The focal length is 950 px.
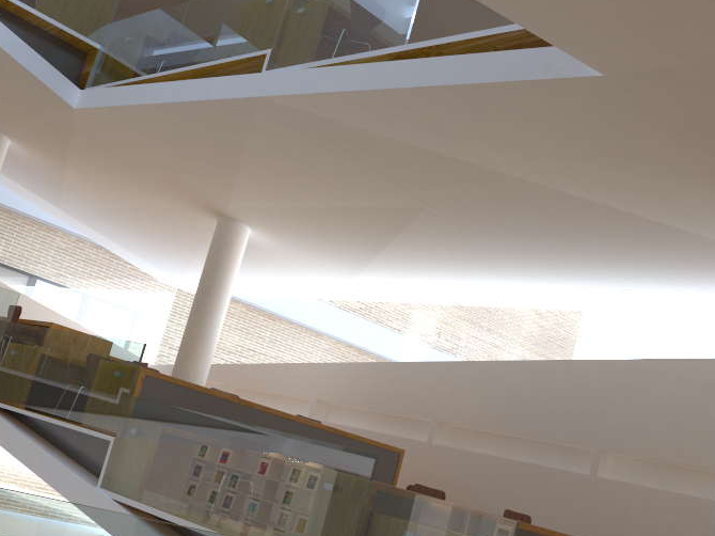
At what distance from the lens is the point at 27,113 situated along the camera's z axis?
1100 centimetres

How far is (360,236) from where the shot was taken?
34.5 ft

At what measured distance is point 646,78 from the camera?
534 centimetres

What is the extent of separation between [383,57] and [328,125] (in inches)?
41.3

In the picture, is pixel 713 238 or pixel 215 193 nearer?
pixel 713 238

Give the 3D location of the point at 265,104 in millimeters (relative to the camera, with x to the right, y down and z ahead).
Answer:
(-764, -1353, 7896)

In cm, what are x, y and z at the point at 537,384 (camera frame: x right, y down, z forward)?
(186, 121, 975)

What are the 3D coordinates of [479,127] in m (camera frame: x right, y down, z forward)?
(0.88, -1.01, 6.86)

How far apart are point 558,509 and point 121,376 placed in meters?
4.33

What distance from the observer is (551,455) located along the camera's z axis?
959 cm

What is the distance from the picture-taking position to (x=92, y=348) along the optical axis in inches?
328

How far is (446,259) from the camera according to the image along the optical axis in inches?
405

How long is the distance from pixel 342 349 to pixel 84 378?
472 centimetres

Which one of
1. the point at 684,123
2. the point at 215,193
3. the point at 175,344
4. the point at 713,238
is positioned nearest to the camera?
the point at 684,123

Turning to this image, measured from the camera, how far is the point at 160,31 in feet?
31.1

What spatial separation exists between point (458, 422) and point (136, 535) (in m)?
7.02

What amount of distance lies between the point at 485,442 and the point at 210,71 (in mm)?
4855

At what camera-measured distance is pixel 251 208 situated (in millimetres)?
11082

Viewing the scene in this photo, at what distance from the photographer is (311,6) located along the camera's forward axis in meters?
7.82

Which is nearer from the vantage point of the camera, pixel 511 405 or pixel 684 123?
pixel 684 123

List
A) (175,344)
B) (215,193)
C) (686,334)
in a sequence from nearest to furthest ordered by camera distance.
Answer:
1. (686,334)
2. (215,193)
3. (175,344)

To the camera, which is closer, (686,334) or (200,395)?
(200,395)

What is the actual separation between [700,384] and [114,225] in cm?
910
